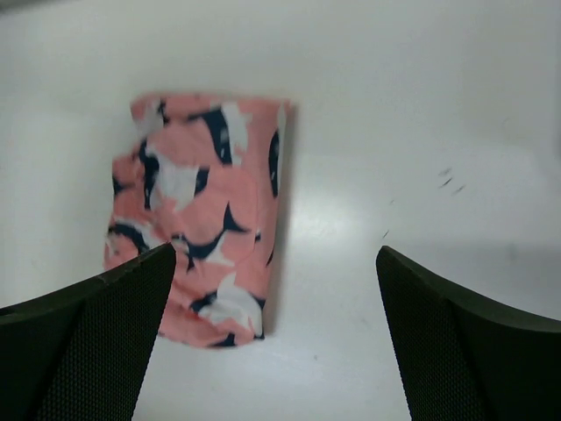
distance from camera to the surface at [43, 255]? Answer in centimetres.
56.5 cm.
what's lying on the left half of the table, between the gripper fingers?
it's a folded piece of pink cloth.
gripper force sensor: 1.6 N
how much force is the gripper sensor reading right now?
the gripper force sensor reads 1.6 N.
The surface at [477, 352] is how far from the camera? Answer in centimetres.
7.0 cm.
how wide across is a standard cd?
a standard cd is 12 cm across.
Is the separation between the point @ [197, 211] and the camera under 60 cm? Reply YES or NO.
YES.
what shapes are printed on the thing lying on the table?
dark blue and white stars
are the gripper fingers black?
yes, both of them
